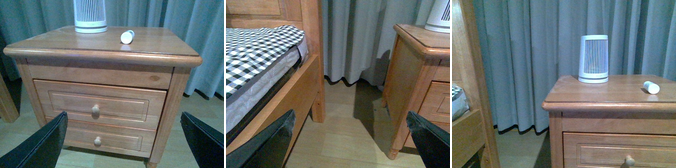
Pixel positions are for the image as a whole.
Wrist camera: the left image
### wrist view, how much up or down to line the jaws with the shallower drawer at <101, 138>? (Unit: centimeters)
down: 34.2 cm

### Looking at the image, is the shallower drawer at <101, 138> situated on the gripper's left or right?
left

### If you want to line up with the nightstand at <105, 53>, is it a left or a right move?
left

